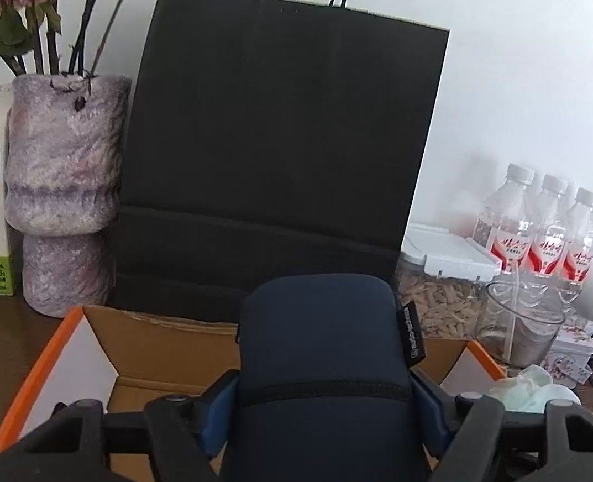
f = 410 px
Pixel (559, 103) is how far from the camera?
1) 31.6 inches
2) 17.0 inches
2

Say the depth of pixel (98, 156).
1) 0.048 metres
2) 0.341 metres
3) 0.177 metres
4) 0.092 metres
2

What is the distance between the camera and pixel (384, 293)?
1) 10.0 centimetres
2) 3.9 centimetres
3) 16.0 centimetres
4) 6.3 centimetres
3

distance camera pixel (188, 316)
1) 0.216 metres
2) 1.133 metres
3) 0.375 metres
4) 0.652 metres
3

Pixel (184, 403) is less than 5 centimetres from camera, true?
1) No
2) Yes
1

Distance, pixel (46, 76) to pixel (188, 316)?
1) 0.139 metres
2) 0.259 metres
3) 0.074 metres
2

